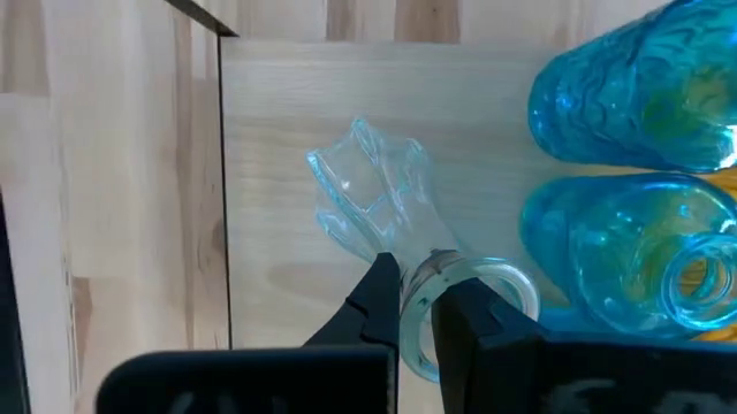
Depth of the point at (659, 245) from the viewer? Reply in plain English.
Somewhere near 12.8 centimetres.
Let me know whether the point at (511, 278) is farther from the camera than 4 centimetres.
Yes.
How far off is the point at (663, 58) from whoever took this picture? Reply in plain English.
Roughly 12.1 centimetres.
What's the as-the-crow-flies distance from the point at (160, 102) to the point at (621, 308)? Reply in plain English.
The distance is about 28.2 centimetres.
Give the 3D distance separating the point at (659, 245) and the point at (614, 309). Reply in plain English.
Looks like 2.9 centimetres.
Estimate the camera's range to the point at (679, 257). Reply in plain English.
I'd say 12.5 centimetres.
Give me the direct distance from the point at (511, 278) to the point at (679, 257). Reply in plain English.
About 7.6 centimetres.
